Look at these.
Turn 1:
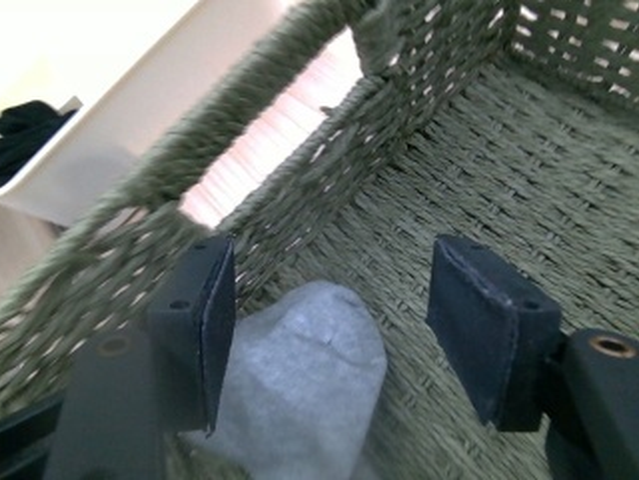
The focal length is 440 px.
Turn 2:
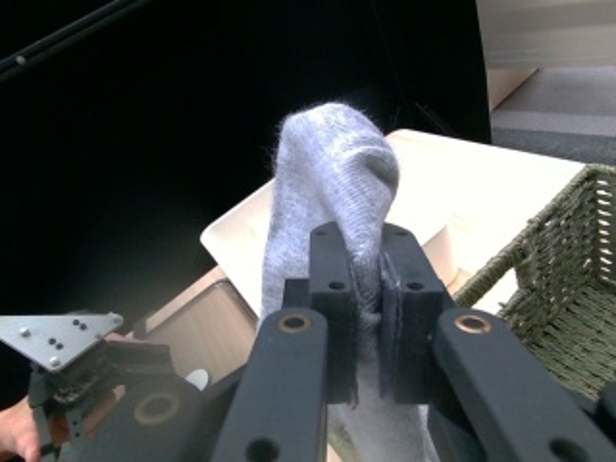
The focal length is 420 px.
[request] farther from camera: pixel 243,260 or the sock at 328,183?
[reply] Pixel 243,260.
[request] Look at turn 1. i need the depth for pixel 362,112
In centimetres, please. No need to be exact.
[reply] 17 cm.
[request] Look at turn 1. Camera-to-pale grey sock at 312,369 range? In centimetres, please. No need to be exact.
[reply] 16 cm.
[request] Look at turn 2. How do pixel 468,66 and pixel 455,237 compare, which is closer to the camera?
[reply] Pixel 455,237.
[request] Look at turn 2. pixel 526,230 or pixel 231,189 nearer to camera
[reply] Pixel 526,230.
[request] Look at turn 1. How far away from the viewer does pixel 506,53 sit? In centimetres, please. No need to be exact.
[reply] 22 cm.
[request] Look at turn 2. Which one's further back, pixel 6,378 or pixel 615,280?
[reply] Pixel 6,378.
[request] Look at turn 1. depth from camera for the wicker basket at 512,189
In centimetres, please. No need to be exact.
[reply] 20 cm.
